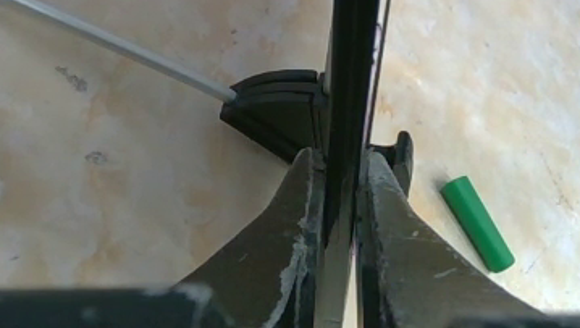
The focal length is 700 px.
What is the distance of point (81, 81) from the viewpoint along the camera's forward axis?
211 millimetres

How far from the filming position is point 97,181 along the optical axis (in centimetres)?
20.2

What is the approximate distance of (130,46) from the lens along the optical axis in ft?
0.741

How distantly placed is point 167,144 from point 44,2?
5.7 cm

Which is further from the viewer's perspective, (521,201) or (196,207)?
(521,201)

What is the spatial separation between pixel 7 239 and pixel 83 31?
69 mm

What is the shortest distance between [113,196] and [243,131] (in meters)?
0.052

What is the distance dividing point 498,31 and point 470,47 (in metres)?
0.037

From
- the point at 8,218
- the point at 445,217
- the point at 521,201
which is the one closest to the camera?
the point at 8,218

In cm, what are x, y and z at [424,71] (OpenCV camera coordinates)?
(6.2, -4.3, 31.8)

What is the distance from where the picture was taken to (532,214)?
0.327 metres

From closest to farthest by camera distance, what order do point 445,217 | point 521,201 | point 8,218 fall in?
point 8,218, point 445,217, point 521,201

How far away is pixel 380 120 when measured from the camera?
28.6 centimetres

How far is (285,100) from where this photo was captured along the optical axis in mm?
225

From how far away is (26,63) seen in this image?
20.3 centimetres

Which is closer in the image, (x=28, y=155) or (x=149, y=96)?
(x=28, y=155)

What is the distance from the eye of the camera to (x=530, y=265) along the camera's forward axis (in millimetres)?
309

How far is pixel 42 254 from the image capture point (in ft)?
0.611

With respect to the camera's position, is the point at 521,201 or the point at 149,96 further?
the point at 521,201

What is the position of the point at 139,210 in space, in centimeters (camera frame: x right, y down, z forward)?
(-4.3, 1.3, 20.7)

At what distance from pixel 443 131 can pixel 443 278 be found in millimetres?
231

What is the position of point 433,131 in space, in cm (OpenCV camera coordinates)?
(6.4, -1.4, 30.5)

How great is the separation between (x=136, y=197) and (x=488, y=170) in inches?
6.89
